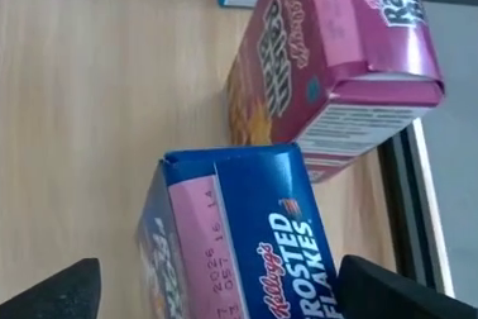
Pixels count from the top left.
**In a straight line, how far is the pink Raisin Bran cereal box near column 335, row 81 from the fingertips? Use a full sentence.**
From the fingertips, the distance to the pink Raisin Bran cereal box near column 335, row 81 comes to 6.8 cm.

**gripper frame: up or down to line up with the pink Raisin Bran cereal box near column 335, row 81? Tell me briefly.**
Shift up.

